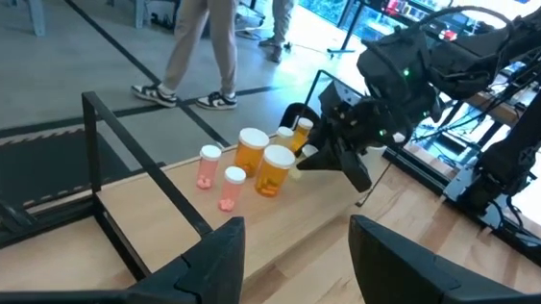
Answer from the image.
<question>Tell me how far into the scene the small pinkish bottle at pixel (210, 153) sits, measured from the camera.</question>
<answer>40.5 centimetres</answer>
<question>Need the left-right offset of the small pinkish bottle at pixel (210, 153) wrt the fingertips.</question>
<answer>left 8.6 centimetres</answer>
